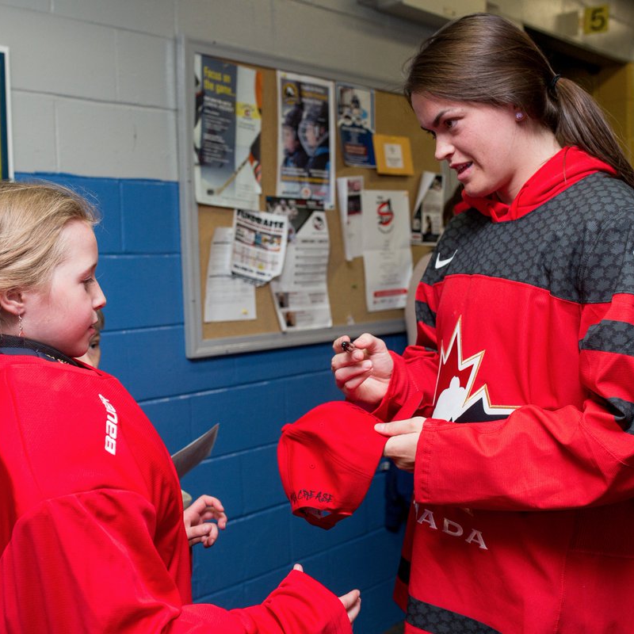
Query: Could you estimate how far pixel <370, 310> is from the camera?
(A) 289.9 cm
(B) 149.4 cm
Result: (A)
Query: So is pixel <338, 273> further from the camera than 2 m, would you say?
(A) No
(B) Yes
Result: (B)
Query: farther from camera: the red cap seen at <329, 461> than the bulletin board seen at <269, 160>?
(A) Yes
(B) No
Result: (B)
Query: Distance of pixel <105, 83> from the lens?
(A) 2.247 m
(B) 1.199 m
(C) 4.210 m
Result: (A)
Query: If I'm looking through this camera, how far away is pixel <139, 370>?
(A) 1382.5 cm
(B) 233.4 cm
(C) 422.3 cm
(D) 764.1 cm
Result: (B)
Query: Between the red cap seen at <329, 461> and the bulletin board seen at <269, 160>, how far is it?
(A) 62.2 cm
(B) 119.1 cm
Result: (B)
